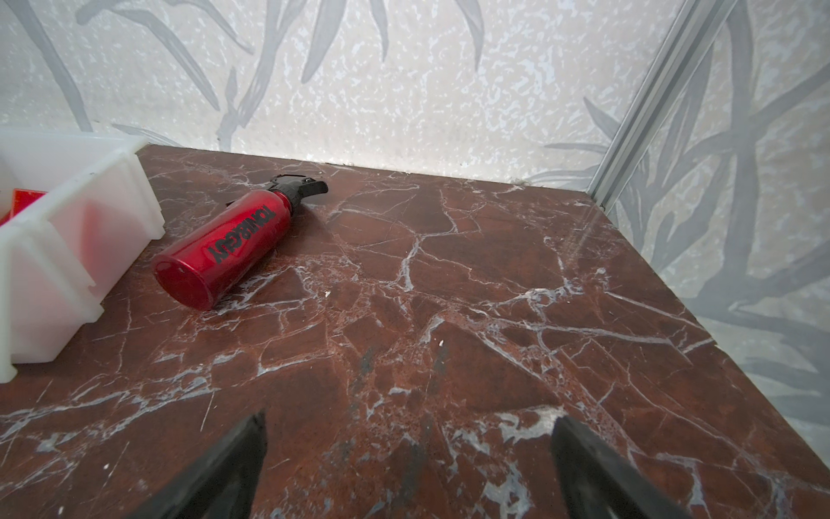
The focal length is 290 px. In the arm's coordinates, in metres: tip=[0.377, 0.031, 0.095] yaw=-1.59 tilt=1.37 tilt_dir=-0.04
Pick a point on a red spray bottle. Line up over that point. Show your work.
Red spray bottle: pixel (209, 260)
Spot straight below the gripper: (385, 510)
Error right in the image ≈ -0.130 m
Error up in the image ≈ 0.120 m
Image right, in the arm's axes = (cos(yaw), sin(yaw)) = (cos(-1.59), sin(-1.59)) = (-0.019, -1.000)
Image up, in the arm's axes = (-sin(yaw), cos(yaw)) = (1.000, -0.019)
Move = error right × image right + error up × image up = -0.130 × (-0.019, -1.000) + 0.120 × (1.000, -0.019) = (0.122, 0.128) m
New position = tip + move = (0.377, 0.031) + (0.122, 0.128) = (0.499, 0.159) m
Distance to move = √(0.122² + 0.128²) = 0.177 m
Lined up before moving (within 0.02 m)? 0.177 ≥ 0.02, so no
